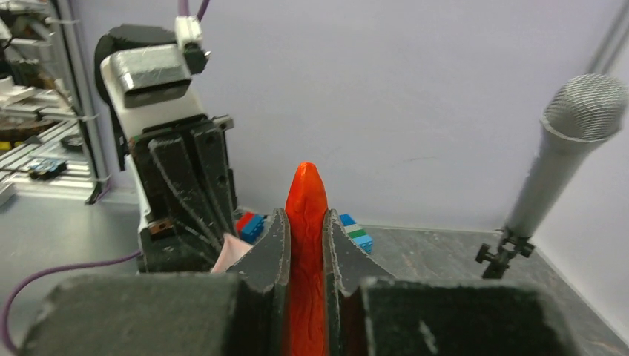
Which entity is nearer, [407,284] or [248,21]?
[407,284]

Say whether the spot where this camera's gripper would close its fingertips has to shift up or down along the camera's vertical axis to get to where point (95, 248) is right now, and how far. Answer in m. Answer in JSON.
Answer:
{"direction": "down", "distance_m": 0.109}

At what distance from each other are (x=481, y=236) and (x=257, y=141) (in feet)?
1.86

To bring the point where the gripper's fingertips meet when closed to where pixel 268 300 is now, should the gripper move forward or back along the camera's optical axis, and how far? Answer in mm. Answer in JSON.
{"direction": "back", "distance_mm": 92}

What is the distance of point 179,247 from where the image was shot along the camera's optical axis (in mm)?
411

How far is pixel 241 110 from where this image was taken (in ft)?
2.18

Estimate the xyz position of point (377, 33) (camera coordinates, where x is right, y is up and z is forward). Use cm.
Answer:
(12.2, 27.5, 60.1)

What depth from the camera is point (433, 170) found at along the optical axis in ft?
2.50

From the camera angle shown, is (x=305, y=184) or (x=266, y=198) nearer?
(x=305, y=184)

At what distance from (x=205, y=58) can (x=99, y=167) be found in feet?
1.99

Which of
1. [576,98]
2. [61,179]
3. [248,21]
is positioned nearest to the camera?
[576,98]

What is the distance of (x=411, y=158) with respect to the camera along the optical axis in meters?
0.74

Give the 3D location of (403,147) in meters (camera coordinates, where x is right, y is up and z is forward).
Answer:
(0.205, 0.071, 0.727)

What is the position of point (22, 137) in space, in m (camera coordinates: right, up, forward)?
(-0.829, 0.119, 0.907)

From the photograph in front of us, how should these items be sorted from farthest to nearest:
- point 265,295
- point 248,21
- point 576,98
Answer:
point 248,21
point 576,98
point 265,295

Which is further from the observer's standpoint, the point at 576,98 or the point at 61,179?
the point at 61,179

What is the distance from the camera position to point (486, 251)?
38.6cm

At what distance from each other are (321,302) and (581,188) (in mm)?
793

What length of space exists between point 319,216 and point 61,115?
1193mm

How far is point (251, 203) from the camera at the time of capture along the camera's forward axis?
2.573 feet

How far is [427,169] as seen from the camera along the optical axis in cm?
76.0

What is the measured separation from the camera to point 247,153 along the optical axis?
2.348ft

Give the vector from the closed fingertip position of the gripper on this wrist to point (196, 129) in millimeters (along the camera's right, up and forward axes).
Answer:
(-84, 53, 86)

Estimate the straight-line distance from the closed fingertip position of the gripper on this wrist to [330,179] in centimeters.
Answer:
61.1

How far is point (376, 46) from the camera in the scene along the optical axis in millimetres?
613

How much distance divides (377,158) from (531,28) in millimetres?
384

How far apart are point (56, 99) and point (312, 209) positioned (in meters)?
1.32
